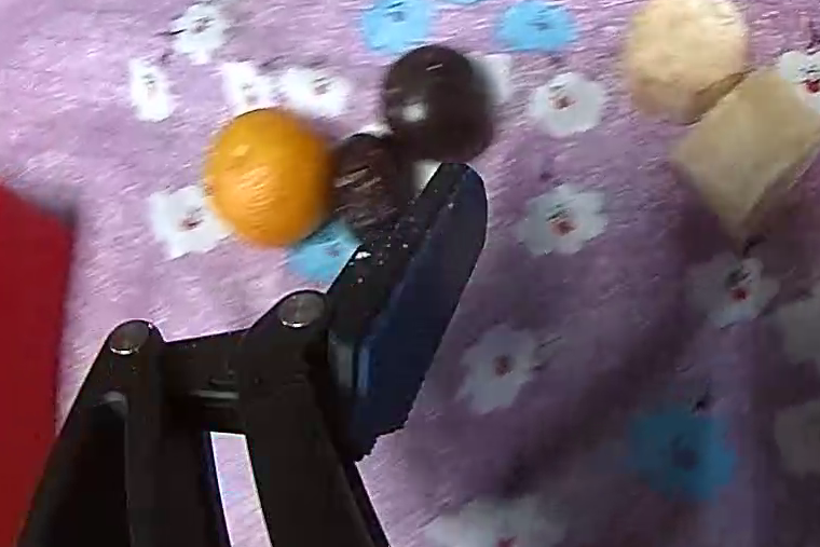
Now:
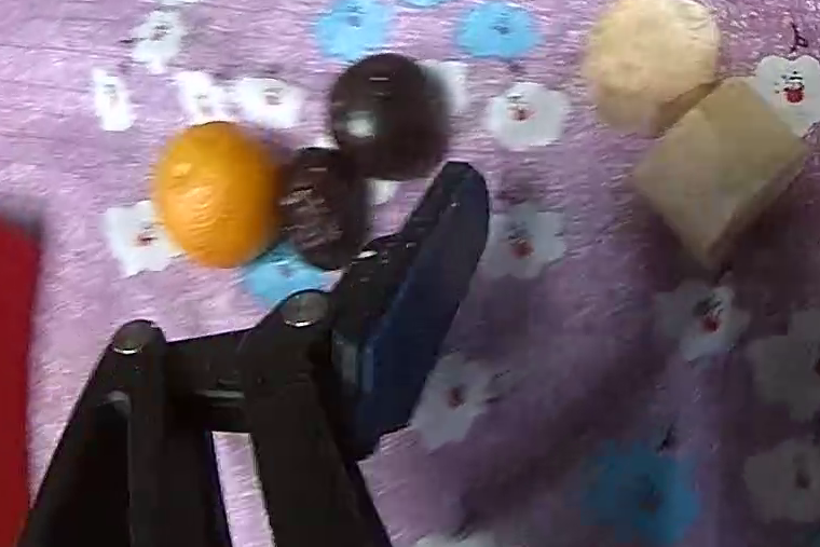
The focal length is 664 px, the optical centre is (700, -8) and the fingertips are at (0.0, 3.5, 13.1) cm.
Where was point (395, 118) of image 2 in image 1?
[445, 105]
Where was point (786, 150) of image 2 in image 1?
[810, 133]
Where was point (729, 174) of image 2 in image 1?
[759, 155]
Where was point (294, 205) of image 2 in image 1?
[348, 186]
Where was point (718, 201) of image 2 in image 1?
[750, 179]
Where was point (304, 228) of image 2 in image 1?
[356, 208]
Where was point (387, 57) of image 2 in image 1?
[436, 49]
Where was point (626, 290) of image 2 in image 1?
[661, 263]
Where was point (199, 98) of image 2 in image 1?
[244, 88]
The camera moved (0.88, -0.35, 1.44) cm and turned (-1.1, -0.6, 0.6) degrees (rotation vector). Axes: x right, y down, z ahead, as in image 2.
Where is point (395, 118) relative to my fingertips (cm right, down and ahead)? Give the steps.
In image 1: (445, 105)
Lens distortion: too large to triangulate
Estimated depth ≈ 12.6 cm
Right of the camera ≈ -6.3 cm
Down from the camera ≈ 2.6 cm
Offset = (right, down, depth) - fingertips = (-6.3, 2.6, 12.6) - (0.0, 3.5, 13.1) = (-6.3, -0.9, -0.5) cm
Between the fingers? no
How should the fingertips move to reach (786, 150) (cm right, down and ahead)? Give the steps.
In image 1: (810, 133)
Lens distortion: small
With the camera's turn undone = (810, 133) rotated by (1.1, 0.6, -0.6) degrees = (818, 119)
Shift in x = 818 - 786 = 32 px
Pixels from centre = 818 - 700 = 118 px
Depth = (focal length × move right - pixels from centre × move ahead) / shift = (664 × 0.88 - 118 × 1.44) / 32 = (584.32 - 169.92) / 32 = 414.4 / 32 = 12.9 cm
Right of the camera = (x - centre x) × depth / focal length = (786 - 700) × 12.9 / 664 = 1.7 cm
Down from the camera = (y - centre y) × depth / focal length = (150 - (-8)) × 12.9 / 664 = 3.1 cm
Offset = (right, down, depth) - fingertips = (1.7, 3.1, 12.9) - (0.0, 3.5, 13.1) = (1.7, -0.4, -0.2) cm
Between the fingers? yes
